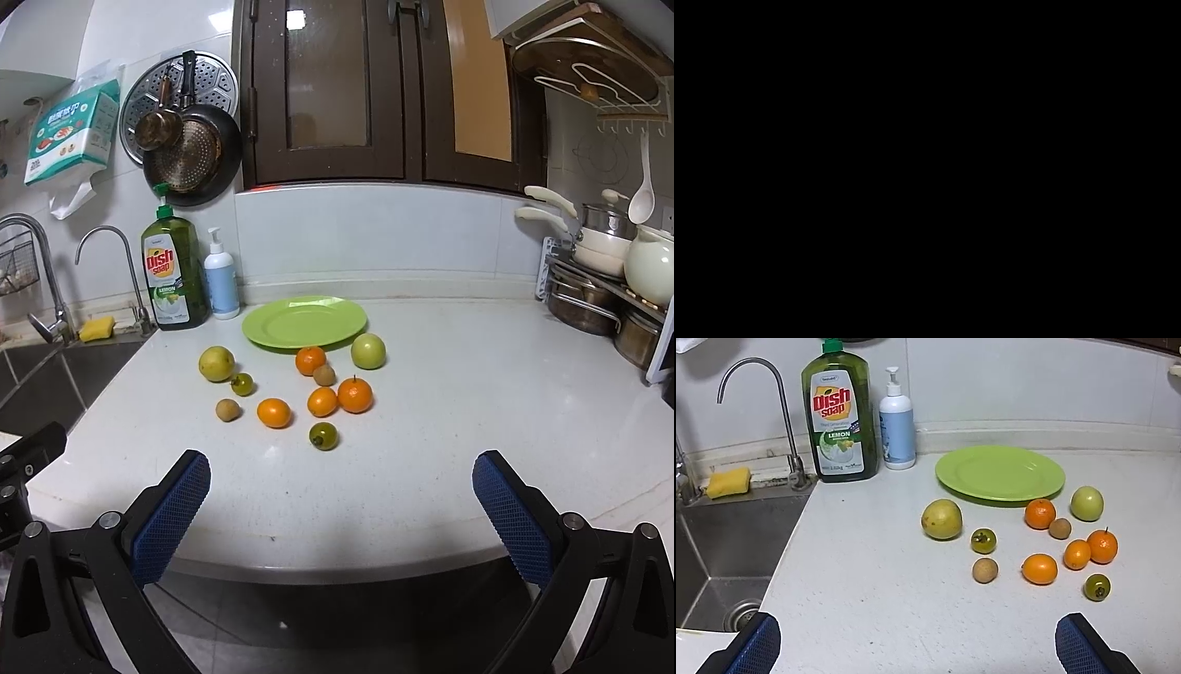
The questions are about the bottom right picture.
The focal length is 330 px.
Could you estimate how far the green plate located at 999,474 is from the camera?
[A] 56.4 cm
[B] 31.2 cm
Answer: A
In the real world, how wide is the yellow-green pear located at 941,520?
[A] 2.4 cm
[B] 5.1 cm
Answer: B
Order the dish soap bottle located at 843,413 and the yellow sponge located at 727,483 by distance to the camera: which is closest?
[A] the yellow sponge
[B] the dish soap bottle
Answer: B
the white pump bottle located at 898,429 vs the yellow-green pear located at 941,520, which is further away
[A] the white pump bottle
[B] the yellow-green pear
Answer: A
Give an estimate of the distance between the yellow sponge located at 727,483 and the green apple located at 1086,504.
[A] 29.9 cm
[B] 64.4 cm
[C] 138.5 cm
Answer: B
